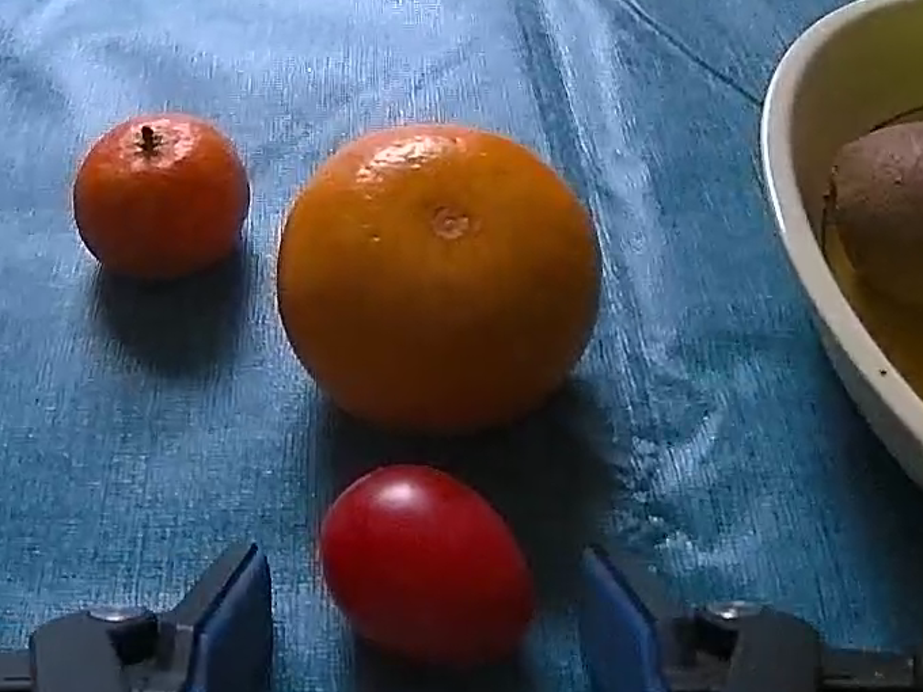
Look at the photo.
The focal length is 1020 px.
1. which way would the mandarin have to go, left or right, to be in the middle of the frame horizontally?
right
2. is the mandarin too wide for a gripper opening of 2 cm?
Yes.
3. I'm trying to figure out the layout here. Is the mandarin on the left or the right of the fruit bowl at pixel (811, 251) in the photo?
left
